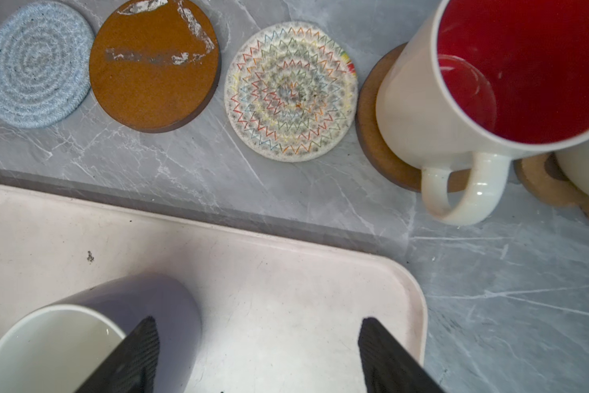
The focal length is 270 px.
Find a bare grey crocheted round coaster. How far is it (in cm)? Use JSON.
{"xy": [36, 58], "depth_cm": 23.4}
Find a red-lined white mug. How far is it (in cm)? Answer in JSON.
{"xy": [516, 73], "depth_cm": 16.6}
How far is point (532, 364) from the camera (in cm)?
18.4
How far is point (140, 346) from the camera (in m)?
0.08
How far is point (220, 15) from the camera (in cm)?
23.0
